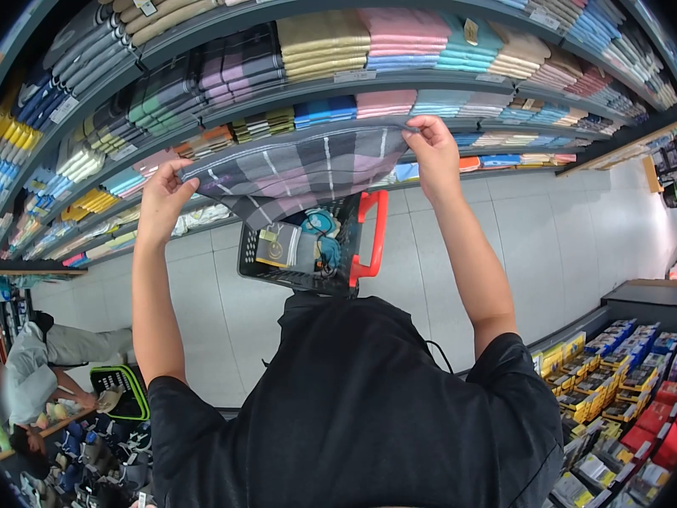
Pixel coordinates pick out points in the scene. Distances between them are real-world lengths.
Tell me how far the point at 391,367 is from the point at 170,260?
1.910 m

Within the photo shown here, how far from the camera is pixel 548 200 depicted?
1.585 meters

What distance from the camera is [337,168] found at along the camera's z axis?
431mm

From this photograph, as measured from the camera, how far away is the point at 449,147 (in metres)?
0.317

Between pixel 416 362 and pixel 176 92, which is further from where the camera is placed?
pixel 176 92

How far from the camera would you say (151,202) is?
0.894 ft

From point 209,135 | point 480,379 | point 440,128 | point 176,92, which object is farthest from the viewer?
point 209,135

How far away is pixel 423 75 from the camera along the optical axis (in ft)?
1.815

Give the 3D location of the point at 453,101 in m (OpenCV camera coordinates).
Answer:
(0.391, -0.521, 0.712)

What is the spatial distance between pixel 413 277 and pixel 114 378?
8.449 feet

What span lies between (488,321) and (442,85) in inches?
26.12

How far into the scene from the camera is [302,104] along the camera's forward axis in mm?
693

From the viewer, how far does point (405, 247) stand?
1.585 meters

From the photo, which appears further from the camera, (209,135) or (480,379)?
(209,135)

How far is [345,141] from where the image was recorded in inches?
13.57

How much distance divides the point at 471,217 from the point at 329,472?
1.158ft

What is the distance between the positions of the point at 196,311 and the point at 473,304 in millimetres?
1792

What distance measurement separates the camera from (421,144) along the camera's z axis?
0.322m

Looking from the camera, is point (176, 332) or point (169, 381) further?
point (176, 332)

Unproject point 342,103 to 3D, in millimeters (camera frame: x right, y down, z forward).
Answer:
(12, -463, 704)

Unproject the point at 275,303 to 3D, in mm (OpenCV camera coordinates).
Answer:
(-384, 301, 1539)

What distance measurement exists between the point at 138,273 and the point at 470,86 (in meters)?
0.923

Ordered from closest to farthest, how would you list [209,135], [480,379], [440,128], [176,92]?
1. [480,379]
2. [440,128]
3. [176,92]
4. [209,135]
